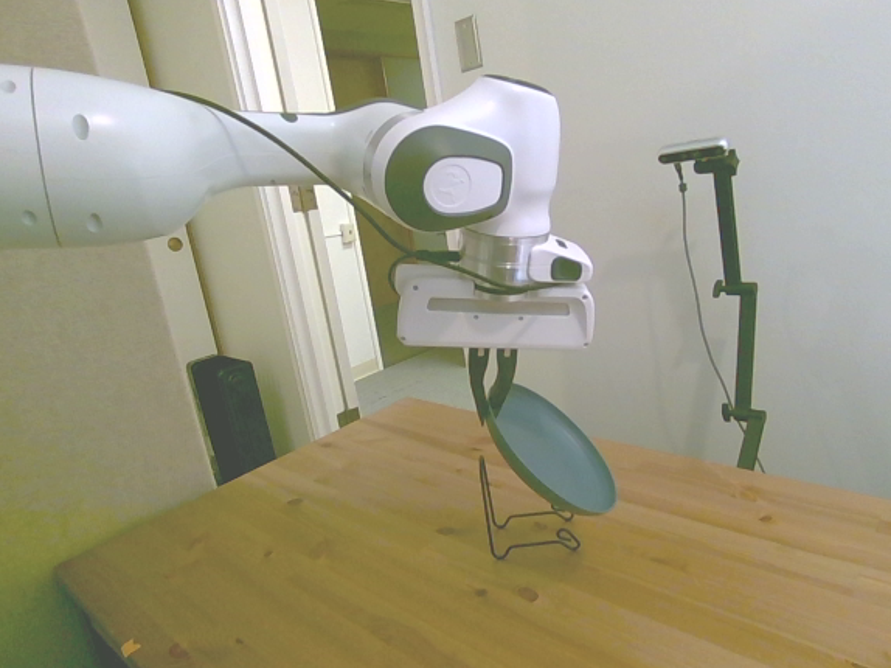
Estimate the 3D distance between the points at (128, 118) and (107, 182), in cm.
4.1
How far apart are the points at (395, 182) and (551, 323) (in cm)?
22.4
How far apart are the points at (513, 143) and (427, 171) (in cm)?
8.6
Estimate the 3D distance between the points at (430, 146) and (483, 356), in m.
0.24
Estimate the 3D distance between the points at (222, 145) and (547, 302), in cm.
31.7
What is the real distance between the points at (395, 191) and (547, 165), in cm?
14.0
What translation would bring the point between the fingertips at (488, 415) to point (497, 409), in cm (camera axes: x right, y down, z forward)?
1.0, -0.9, -1.5
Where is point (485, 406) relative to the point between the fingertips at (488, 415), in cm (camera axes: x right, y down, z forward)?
-0.3, -1.3, -1.8
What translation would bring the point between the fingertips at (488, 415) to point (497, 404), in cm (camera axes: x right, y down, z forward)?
1.0, -1.4, -1.8
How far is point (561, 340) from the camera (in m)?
0.63
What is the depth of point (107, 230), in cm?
38.7
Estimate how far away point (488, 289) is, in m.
0.59
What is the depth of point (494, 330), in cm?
61.6
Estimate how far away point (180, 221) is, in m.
0.42
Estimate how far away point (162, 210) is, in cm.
39.8
